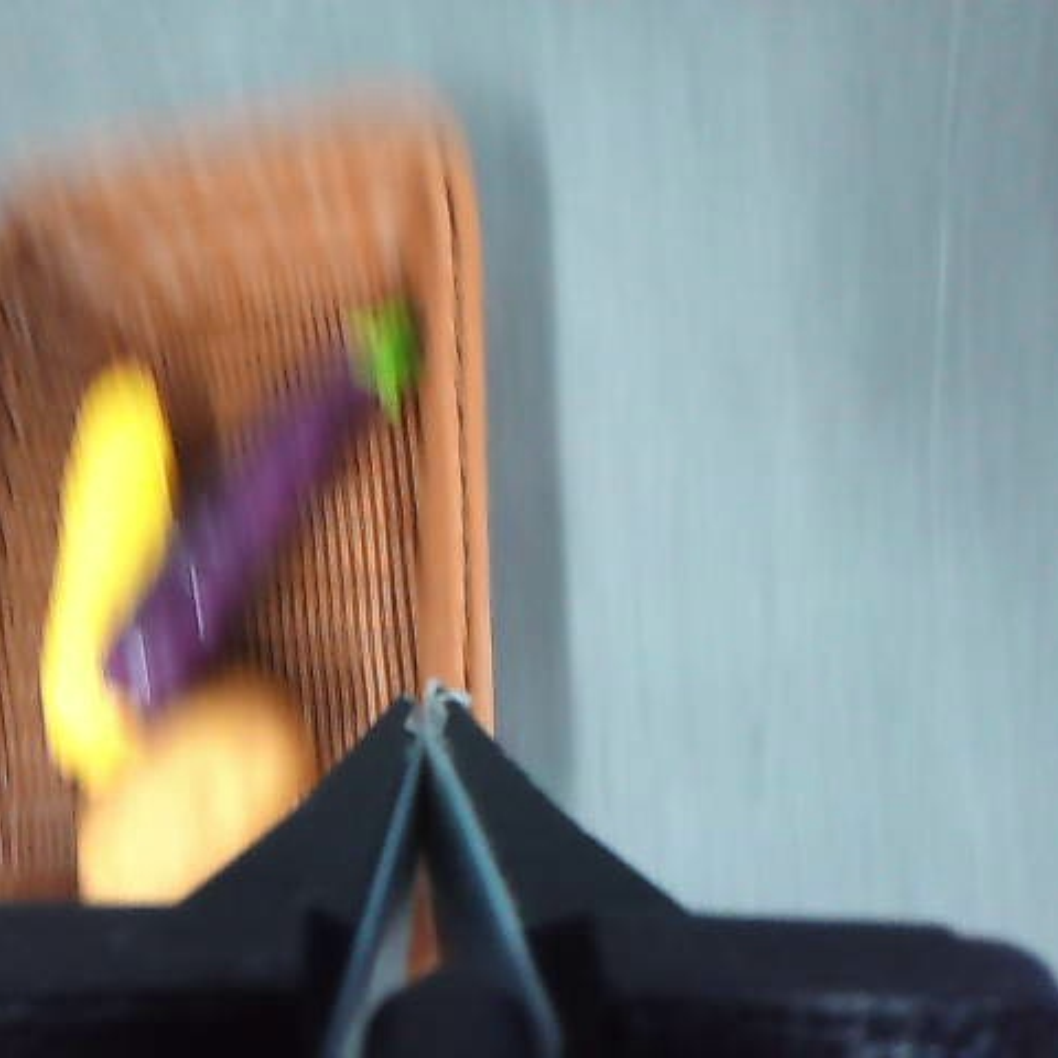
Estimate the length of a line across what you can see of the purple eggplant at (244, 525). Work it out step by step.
True size ≈ 17.2 cm
Edge pixels: (124, 690), (405, 308)
Apparent size = √((405 - 124)² + (690 - 308)²) = 474 px
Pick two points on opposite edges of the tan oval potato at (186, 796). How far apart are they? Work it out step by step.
True size ≈ 8.9 cm
Edge pixels: (79, 887), (295, 705)
Apparent size = √((295 - 79)² + (887 - 705)²) = 282 px
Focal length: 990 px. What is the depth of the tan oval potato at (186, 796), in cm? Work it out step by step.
Depth = focal length × true size / apparent size = 990 × 8.9 / 282 = 31.2 cm
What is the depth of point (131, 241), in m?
0.374
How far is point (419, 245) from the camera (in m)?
0.360
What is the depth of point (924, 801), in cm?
33.3
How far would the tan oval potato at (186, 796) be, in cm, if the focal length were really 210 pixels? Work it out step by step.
Depth = focal length × true size / apparent size = 210 × 8.9 / 282 = 6.6 cm
